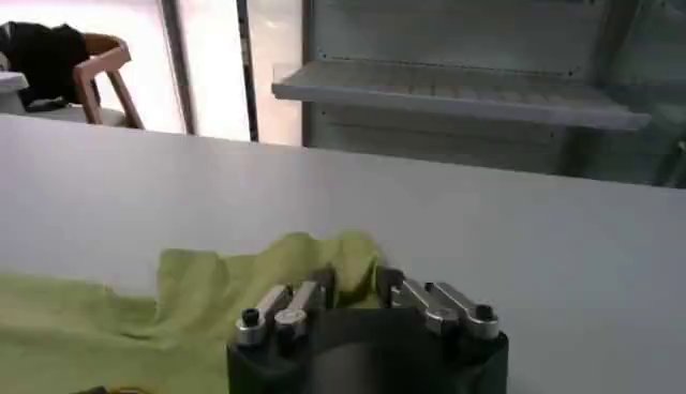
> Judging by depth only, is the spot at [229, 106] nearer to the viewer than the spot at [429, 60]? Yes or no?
no
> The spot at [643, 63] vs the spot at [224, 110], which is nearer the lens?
the spot at [643, 63]
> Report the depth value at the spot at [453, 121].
around 1.25 meters
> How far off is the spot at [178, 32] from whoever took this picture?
around 1.57 meters
